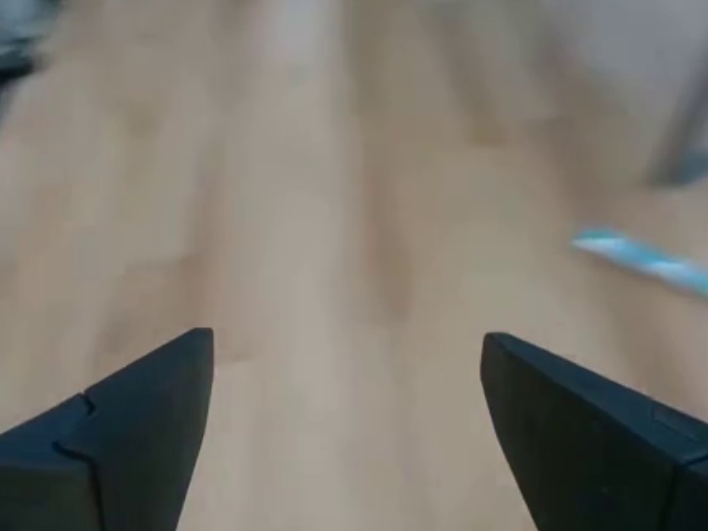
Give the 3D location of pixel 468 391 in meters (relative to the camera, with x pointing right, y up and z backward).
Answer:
(0.060, -0.067, -0.292)

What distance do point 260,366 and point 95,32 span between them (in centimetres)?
42.8

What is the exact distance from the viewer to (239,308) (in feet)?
1.070

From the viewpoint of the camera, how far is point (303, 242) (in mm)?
354

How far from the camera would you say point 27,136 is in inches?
17.07

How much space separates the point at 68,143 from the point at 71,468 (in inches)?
17.46

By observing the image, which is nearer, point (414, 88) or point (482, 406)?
point (482, 406)

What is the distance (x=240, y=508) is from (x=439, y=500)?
96mm

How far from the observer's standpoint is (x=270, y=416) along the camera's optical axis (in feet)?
0.941

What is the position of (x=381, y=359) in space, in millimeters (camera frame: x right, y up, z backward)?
(15, -53, -304)

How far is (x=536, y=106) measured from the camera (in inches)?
16.60

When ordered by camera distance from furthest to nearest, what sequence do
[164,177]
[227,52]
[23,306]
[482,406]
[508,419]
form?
[227,52] → [164,177] → [23,306] → [482,406] → [508,419]

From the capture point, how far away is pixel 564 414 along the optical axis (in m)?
0.081

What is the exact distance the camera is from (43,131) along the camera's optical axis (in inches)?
17.15

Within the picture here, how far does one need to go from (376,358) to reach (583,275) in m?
0.134

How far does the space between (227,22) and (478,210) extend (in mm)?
331

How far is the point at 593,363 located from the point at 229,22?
0.445m

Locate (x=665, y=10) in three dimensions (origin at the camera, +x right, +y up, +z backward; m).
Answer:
(0.271, 0.223, -0.488)

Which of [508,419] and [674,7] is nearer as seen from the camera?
[508,419]

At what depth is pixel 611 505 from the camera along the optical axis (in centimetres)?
7.2

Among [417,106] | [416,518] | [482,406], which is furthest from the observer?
[417,106]

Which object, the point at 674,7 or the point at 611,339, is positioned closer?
the point at 611,339

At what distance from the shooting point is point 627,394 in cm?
8.0
